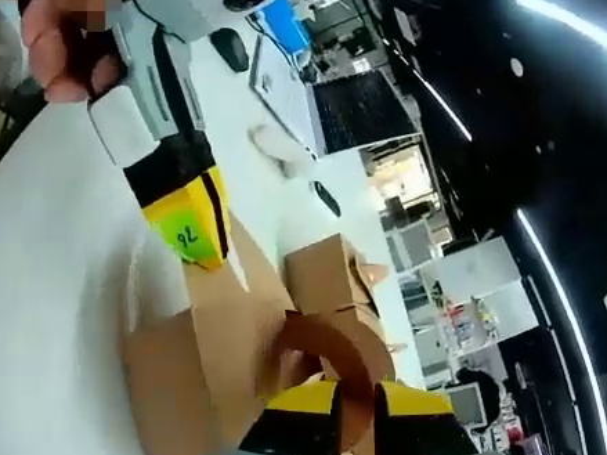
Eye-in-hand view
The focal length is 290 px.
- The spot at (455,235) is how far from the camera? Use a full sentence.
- The spot at (455,235) sits 4.84 meters from the camera.
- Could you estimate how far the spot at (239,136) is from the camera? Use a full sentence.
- From where the picture was taken, the spot at (239,136) is about 0.40 meters away.
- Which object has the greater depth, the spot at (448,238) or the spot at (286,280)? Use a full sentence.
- Out of the spot at (448,238) and the spot at (286,280), the one further from the camera is the spot at (448,238).
